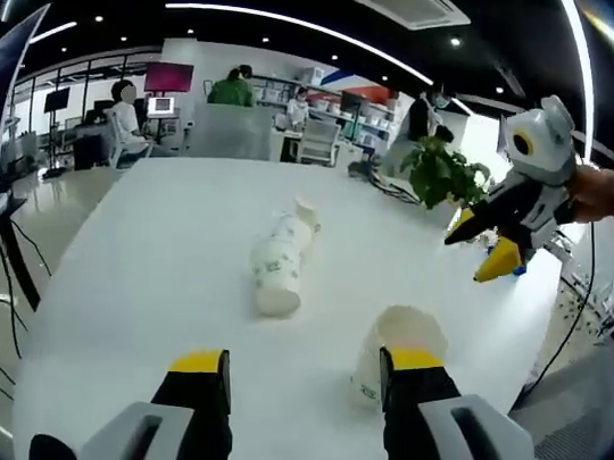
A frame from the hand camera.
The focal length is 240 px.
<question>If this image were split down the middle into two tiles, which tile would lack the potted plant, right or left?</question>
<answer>left</answer>
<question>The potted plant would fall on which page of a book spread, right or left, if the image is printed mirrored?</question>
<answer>left</answer>
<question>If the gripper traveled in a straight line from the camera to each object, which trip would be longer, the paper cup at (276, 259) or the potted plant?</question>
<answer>the potted plant</answer>
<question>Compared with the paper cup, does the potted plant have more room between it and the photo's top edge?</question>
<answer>no</answer>
